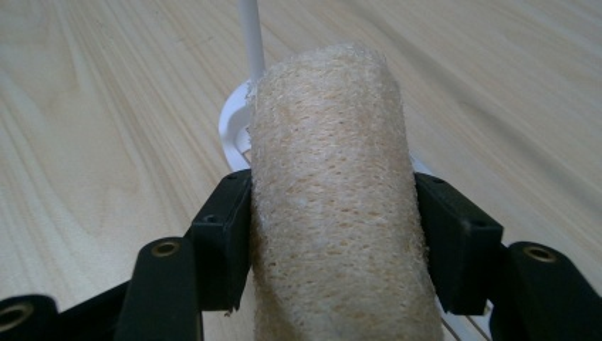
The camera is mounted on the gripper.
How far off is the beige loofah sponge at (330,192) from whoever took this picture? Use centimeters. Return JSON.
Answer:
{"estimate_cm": 7.1}
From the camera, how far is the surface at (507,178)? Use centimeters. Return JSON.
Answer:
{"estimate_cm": 14.8}
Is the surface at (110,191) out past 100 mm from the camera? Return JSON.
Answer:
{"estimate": true}
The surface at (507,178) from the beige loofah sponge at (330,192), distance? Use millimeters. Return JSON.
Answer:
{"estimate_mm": 121}
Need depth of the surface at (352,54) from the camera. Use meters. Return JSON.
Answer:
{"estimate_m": 0.087}
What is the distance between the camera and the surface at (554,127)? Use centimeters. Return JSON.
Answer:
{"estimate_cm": 16.2}
